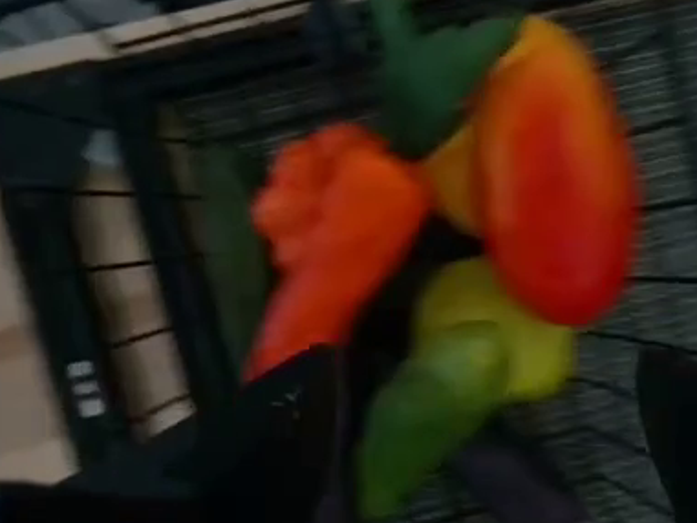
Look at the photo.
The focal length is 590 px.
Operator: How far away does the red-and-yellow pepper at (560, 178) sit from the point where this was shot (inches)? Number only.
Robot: 7.6
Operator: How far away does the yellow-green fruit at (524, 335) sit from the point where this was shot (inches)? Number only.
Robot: 9.4
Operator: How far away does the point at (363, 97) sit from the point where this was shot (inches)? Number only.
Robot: 11.9
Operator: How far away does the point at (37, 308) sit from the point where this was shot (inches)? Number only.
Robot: 12.2
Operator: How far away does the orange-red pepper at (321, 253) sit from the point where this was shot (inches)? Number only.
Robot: 8.9
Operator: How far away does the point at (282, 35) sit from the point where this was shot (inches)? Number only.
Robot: 11.6
